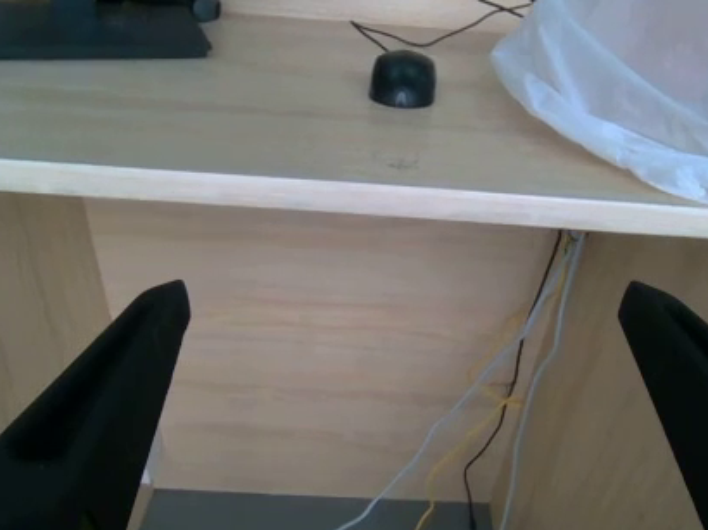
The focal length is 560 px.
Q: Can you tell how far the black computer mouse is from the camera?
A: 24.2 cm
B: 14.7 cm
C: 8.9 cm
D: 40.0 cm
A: D
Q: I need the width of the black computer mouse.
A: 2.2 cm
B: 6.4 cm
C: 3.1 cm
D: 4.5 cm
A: D
